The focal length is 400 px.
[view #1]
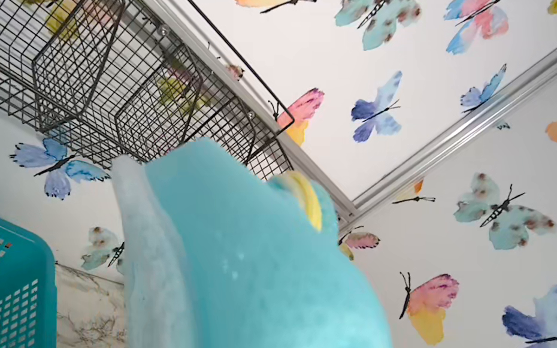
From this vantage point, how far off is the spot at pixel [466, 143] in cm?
87.7 cm

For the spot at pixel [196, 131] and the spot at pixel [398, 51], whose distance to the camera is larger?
The spot at pixel [398, 51]

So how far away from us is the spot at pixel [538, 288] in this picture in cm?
74.2 cm

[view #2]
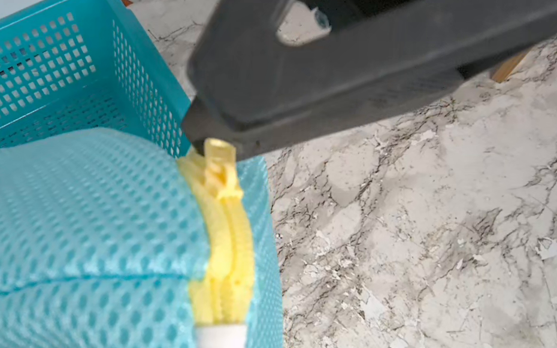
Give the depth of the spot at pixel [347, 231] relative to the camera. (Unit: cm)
44.2 cm

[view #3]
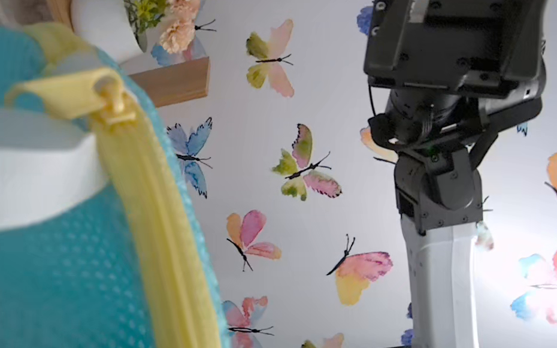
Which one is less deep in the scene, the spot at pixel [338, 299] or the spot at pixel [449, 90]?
The spot at pixel [449, 90]

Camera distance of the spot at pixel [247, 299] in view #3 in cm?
80.9 cm

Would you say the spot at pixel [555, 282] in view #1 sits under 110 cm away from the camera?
Yes

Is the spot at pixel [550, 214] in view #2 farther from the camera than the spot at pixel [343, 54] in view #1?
No

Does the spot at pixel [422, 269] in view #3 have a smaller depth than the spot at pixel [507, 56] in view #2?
No

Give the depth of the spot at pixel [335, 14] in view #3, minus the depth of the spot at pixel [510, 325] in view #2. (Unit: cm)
29.6 cm

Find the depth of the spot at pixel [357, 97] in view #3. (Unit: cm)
74.8 cm

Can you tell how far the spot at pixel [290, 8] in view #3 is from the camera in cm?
71.0 cm

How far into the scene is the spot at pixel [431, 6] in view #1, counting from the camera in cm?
65.1 cm

